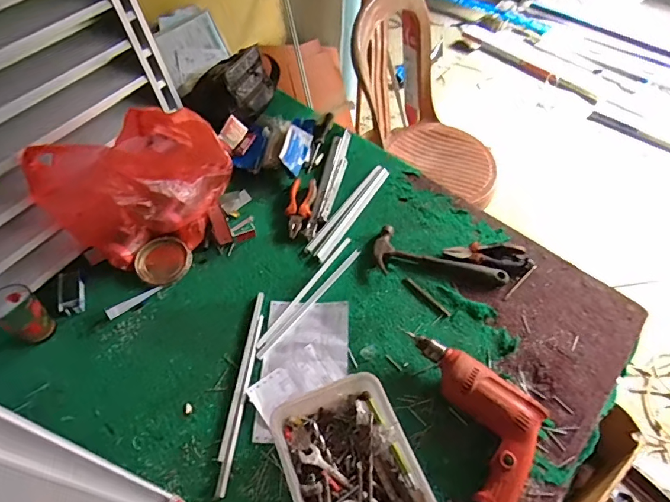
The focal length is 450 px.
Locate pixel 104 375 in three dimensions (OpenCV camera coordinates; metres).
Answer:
(-0.367, 0.197, 0.710)

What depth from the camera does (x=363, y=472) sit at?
1.971ft

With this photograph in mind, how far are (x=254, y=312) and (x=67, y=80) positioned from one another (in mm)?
501

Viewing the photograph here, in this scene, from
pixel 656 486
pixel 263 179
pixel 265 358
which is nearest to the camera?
pixel 265 358

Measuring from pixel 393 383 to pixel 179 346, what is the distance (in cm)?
35.8

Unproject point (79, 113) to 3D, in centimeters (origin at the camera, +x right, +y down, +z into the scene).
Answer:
(-45.0, -24.1, 78.4)

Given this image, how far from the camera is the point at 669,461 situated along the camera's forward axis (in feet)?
4.122

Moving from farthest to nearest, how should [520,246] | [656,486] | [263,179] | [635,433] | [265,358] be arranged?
[656,486] > [635,433] > [263,179] > [520,246] > [265,358]

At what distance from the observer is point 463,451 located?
2.180 feet

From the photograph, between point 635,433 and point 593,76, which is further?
point 593,76

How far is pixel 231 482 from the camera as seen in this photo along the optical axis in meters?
0.619

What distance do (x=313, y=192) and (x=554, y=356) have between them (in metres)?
0.539

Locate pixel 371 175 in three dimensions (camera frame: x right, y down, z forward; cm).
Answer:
(8.0, -16.5, 97.8)

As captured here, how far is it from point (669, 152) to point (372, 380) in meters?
2.148

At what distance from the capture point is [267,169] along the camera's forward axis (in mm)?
972

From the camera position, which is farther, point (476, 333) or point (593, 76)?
point (593, 76)

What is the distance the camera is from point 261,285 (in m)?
0.810

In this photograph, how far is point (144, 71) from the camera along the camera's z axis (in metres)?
0.814

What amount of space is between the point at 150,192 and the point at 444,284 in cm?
54.8

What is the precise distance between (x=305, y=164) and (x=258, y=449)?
0.582 meters

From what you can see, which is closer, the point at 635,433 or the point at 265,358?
the point at 265,358

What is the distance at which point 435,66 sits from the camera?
2.405 metres

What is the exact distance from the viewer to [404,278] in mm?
824
